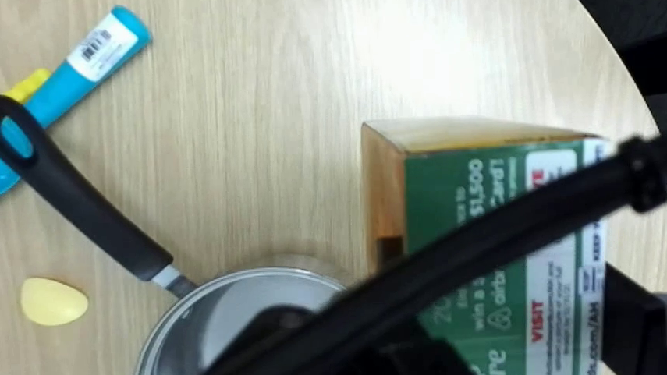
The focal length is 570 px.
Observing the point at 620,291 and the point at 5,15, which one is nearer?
the point at 620,291

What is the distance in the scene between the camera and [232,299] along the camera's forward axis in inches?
17.56

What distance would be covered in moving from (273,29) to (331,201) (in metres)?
0.136

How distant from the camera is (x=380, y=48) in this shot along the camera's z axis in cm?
43.3

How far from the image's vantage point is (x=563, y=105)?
429 millimetres

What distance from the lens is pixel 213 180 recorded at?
0.445 metres

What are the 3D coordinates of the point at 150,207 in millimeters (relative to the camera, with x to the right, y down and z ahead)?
(-139, 16, 449)

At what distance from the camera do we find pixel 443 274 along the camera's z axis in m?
0.100

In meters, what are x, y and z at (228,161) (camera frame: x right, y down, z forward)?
(-0.079, -0.019, 0.444)

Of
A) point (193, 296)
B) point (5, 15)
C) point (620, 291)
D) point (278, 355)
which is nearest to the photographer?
point (278, 355)

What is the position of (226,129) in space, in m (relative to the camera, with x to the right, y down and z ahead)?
(-0.080, -0.043, 0.442)

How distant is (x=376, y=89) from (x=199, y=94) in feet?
0.435

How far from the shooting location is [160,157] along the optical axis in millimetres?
445

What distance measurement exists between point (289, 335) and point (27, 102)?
0.386m

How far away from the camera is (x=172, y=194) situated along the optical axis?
1.468 ft

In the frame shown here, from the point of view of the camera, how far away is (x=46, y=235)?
45.2 cm

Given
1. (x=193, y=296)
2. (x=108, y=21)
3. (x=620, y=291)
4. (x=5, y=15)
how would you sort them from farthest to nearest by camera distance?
(x=5, y=15) → (x=108, y=21) → (x=193, y=296) → (x=620, y=291)

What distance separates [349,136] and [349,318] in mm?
346

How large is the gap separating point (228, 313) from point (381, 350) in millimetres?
361

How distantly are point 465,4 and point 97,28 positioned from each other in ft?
0.856

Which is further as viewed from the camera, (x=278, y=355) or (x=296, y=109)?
(x=296, y=109)

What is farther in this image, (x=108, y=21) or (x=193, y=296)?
(x=108, y=21)

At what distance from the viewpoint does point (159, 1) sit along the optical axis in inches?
17.12
